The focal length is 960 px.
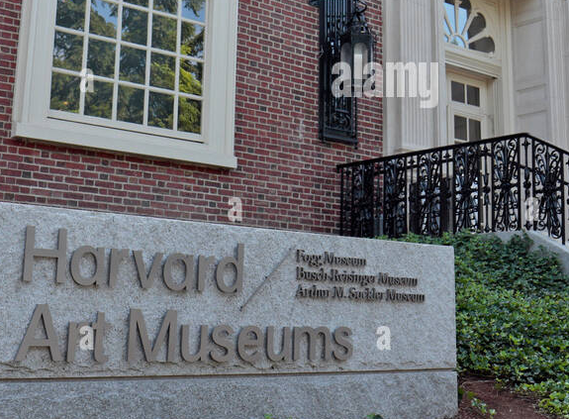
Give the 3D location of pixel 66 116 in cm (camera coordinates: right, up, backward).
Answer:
(-200, 87, -906)

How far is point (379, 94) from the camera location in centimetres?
1149

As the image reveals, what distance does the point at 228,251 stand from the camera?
533 centimetres

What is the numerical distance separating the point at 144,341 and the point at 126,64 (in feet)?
16.7

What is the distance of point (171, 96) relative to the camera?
9.81m

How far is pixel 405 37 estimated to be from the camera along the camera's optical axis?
11.8m

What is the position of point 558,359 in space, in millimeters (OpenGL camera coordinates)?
(2080, -1136, -7207)

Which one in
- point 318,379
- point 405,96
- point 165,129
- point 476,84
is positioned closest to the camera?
point 318,379

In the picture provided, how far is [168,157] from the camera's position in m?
9.59

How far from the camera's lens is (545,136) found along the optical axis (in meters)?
13.7

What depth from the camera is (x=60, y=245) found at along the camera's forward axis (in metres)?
4.80

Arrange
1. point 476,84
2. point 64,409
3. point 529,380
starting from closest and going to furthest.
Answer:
point 64,409
point 529,380
point 476,84

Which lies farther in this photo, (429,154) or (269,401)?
(429,154)

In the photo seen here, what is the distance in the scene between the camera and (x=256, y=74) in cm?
1051

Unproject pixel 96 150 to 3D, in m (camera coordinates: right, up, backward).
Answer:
(-1.75, 0.57, -9.17)

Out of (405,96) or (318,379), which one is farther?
(405,96)

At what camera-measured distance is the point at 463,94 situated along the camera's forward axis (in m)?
14.0

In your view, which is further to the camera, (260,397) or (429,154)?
(429,154)

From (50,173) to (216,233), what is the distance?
4.05 metres

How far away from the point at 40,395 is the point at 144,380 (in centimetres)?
53

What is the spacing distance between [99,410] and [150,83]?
535 cm

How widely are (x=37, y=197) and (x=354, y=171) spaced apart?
3.74 m

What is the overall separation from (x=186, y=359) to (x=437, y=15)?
8.29m
